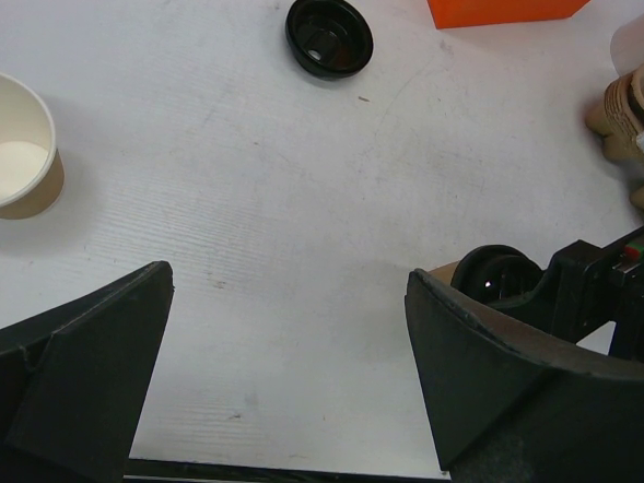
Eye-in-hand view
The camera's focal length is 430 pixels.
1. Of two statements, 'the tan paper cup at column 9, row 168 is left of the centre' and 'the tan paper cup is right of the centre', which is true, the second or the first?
The first.
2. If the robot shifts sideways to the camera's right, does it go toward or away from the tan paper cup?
Away from.
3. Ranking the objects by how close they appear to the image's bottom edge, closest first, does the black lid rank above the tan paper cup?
No.
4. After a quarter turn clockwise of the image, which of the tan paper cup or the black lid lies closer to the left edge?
The tan paper cup.
